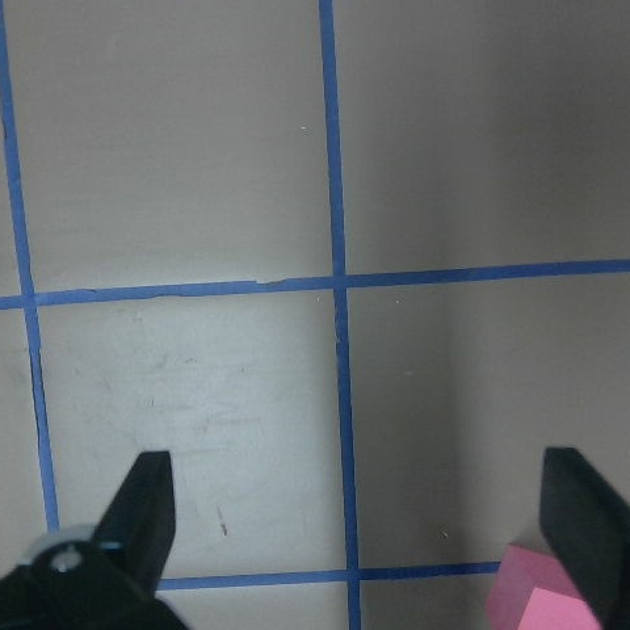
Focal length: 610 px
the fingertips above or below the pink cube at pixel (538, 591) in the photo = above
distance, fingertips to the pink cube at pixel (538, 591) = 35 centimetres
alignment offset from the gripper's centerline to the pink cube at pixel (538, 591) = right by 14 centimetres; down by 21 centimetres
